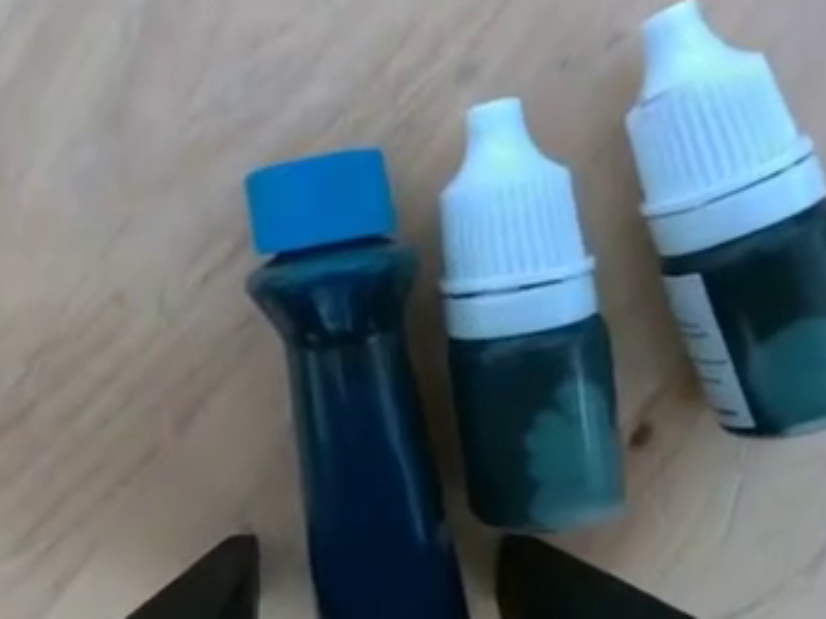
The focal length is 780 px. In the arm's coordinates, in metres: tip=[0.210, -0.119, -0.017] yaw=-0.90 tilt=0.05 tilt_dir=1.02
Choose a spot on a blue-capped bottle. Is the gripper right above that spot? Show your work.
Blue-capped bottle: pixel (357, 441)
Spot straight below the gripper: (377, 560)
Gap right in the picture ≈ -0.004 m
Gap up in the picture ≈ 0.022 m
Picture right, in the arm's axes = (cos(yaw), sin(yaw)) = (cos(-0.90), sin(-0.90)) = (0.622, -0.783)
Picture up, in the arm's axes = (-sin(yaw), cos(yaw)) = (0.783, 0.622)
Move = gap right * picture right + gap up * picture up = -0.004 * (0.622, -0.783) + 0.022 * (0.783, 0.622) = (0.015, 0.017) m
Target = tip + move = (0.210, -0.119) + (0.015, 0.017) = (0.225, -0.102) m
Length of the move = sqrt(0.015^2 + 0.017^2) = 0.023 m
Lined up (within 0.02 m)? 0.023 >= 0.02, so no
